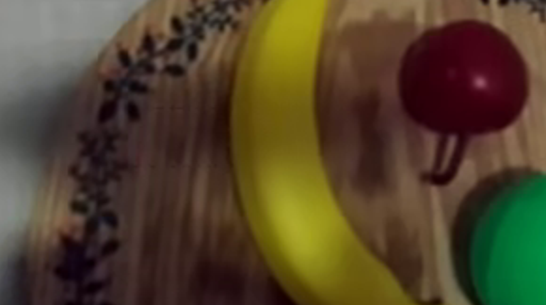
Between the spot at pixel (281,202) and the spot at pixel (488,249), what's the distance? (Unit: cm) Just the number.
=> 8.0
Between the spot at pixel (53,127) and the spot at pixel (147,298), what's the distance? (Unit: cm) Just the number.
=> 7.4
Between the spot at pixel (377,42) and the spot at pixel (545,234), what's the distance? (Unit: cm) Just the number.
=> 10.6
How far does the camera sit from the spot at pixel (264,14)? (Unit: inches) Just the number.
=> 10.6
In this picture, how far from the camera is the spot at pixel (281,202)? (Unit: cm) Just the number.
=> 25.2
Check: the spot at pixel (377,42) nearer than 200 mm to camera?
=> no
